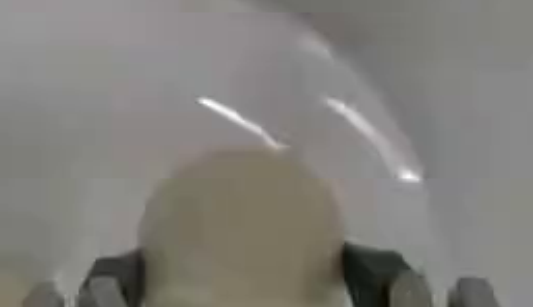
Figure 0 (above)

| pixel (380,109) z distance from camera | 332 mm |
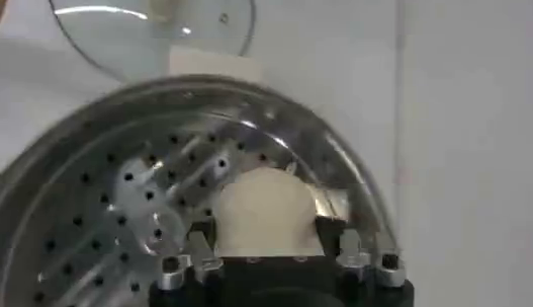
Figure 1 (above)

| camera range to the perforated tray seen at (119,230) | 259 mm |
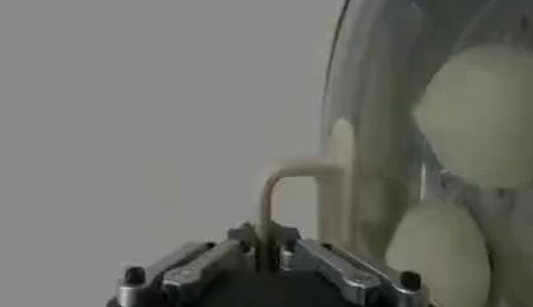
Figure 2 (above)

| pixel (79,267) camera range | 526 mm |
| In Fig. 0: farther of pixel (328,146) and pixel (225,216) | pixel (328,146) |
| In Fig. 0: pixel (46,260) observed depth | 293 mm |
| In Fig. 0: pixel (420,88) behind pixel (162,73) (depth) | 62 mm |
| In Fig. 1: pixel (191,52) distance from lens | 257 mm |
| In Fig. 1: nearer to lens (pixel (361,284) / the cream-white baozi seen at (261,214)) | pixel (361,284) |
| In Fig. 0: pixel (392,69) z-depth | 358 mm |
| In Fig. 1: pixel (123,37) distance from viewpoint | 435 mm |
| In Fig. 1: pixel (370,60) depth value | 580 mm |
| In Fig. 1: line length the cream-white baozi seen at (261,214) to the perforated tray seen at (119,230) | 140 mm |
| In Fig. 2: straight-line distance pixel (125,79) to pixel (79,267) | 244 mm |
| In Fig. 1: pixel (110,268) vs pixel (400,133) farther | pixel (400,133) |
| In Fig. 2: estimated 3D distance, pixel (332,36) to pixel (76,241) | 412 mm |
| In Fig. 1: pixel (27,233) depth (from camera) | 232 mm |
